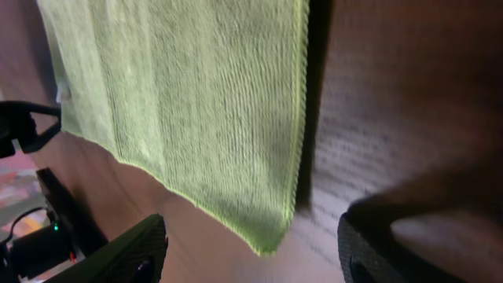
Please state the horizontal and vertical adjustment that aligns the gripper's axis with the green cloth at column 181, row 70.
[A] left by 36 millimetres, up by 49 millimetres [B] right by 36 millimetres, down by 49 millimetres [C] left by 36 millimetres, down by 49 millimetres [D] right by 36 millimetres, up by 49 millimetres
A
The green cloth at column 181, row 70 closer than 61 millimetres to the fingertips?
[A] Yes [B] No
B
